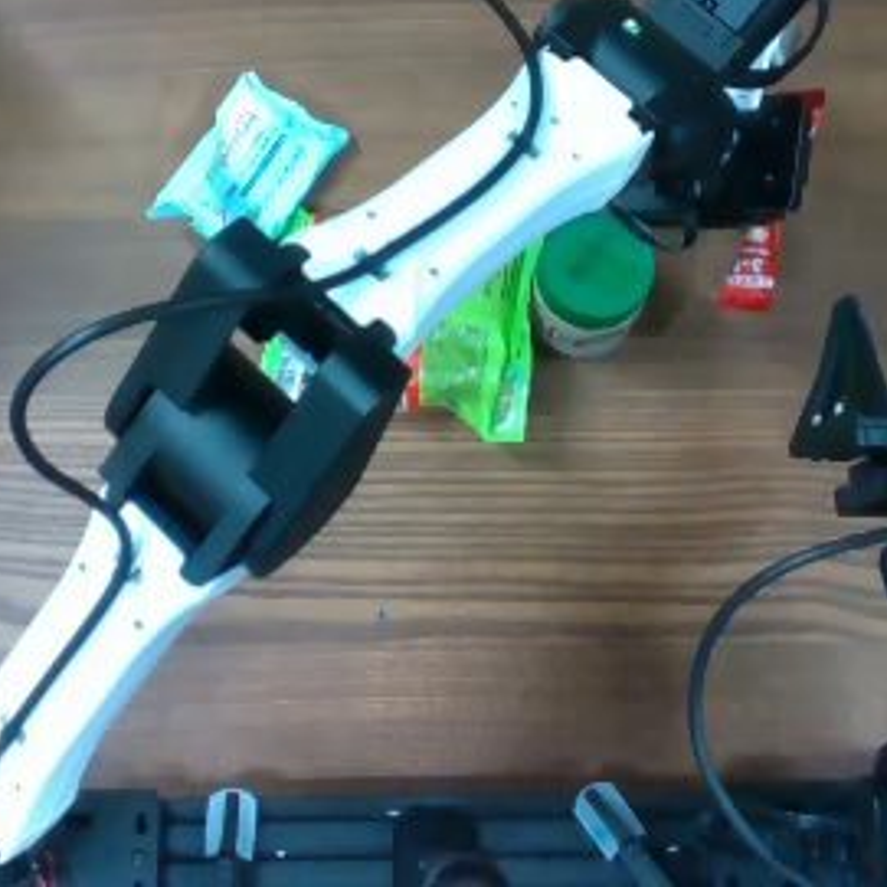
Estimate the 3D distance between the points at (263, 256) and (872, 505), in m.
0.338
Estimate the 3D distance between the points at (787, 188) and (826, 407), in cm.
12.5
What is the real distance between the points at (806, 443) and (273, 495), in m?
0.291
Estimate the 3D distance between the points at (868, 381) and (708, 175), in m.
0.145
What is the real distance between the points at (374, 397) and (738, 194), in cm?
34.7
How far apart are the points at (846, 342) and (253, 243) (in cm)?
31.8
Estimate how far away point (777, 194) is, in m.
0.788
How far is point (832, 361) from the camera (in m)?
0.728
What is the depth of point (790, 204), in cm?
78.2
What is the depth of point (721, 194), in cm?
79.9
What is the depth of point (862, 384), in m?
0.687
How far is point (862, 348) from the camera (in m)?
0.702
